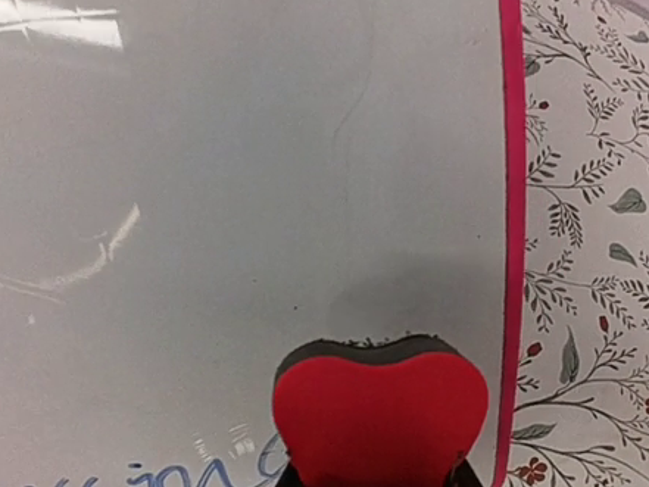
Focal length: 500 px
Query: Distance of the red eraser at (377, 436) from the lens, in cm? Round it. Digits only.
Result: 8
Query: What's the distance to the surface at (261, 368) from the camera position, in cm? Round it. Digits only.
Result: 14
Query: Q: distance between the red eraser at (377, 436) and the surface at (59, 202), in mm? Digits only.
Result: 87
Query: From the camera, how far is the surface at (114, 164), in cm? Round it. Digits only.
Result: 11
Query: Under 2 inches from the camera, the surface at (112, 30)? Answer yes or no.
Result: no
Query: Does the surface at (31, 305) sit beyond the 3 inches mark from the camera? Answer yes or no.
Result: yes
